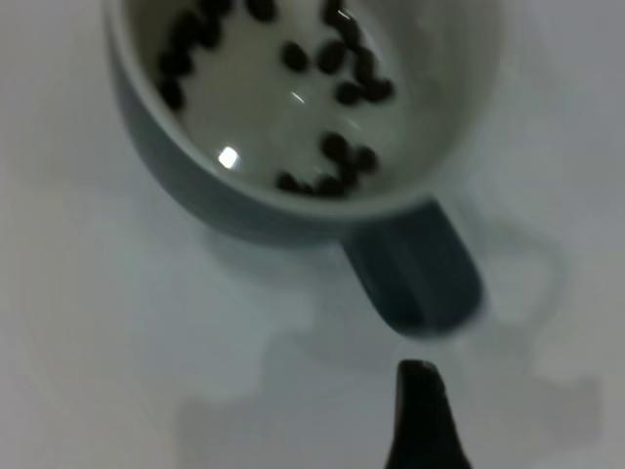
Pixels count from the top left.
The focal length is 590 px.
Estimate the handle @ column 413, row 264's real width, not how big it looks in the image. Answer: Just about 0.039 metres.
